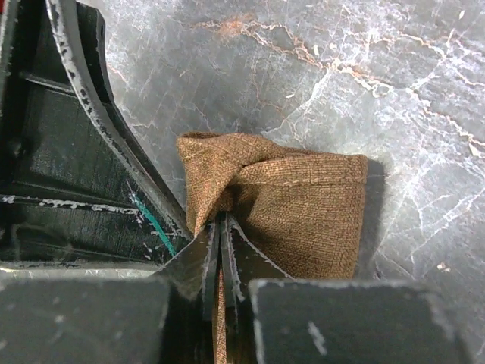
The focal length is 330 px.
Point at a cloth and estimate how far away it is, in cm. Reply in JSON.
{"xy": [289, 189], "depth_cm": 12.7}
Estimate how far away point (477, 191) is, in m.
0.104
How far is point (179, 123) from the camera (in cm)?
18.7
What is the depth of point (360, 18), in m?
0.130
